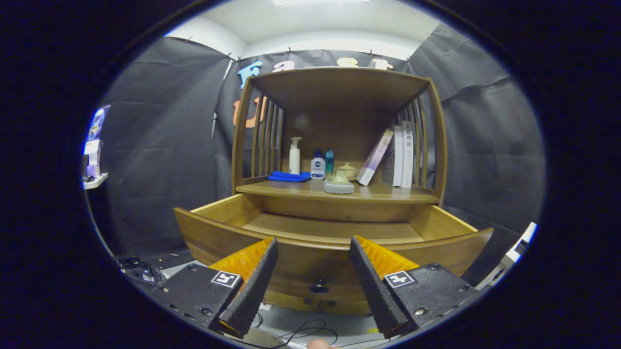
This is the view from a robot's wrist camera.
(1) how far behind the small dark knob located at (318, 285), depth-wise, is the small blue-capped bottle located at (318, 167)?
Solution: Roughly 502 millimetres farther from the camera.
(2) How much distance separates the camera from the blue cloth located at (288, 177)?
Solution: It's about 577 millimetres away.
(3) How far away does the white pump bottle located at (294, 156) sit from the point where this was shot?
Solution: 633 millimetres or so.
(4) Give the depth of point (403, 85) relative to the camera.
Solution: Looks like 335 millimetres.
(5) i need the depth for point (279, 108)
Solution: Roughly 652 millimetres.
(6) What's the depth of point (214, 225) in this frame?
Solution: 178 millimetres.
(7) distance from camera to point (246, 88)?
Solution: That's 370 millimetres.
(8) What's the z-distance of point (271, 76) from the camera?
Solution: Roughly 362 millimetres from the viewpoint.
